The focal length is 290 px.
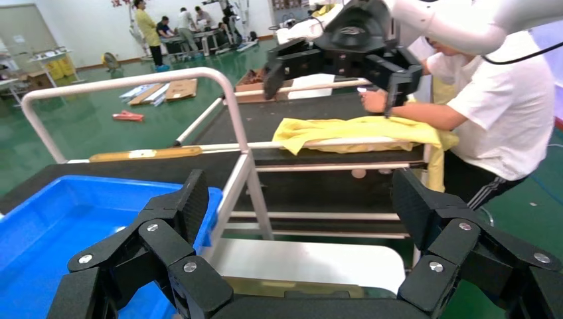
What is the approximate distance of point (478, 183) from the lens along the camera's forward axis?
1.21m

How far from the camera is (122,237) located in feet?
0.34

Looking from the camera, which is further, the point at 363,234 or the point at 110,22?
the point at 110,22

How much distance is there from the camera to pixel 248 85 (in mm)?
1916

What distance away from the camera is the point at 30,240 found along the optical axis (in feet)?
1.73

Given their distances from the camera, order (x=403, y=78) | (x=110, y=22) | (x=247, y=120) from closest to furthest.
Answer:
(x=403, y=78) < (x=247, y=120) < (x=110, y=22)

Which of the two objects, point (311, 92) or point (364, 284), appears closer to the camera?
point (364, 284)

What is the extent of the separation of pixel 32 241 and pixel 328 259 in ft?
2.09

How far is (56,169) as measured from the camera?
0.85 m

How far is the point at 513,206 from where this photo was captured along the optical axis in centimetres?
176.1

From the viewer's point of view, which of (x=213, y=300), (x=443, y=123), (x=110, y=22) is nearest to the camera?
(x=213, y=300)

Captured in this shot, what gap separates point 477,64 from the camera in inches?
41.24

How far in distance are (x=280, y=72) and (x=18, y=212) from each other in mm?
545

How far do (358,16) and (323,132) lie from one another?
0.87 metres

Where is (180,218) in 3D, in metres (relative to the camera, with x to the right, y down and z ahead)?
(-0.043, 0.024, 0.121)

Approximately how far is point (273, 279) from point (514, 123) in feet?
3.30

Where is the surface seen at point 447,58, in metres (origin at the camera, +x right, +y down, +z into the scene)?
(0.727, -0.460, 1.264)

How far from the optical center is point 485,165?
116.0cm

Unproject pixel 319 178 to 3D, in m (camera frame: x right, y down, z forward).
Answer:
(0.198, 0.083, 1.561)

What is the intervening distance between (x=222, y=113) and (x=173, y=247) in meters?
1.67

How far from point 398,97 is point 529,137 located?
1.10m

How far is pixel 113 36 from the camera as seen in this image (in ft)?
21.03

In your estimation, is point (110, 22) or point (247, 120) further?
point (110, 22)
